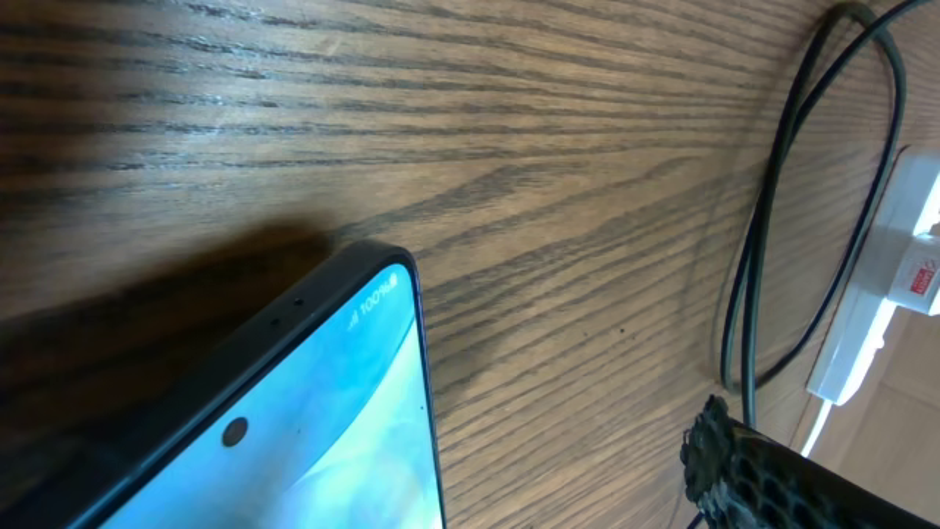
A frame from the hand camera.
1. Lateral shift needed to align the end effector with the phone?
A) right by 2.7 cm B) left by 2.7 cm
B
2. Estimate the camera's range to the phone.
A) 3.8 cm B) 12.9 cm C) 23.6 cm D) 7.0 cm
D
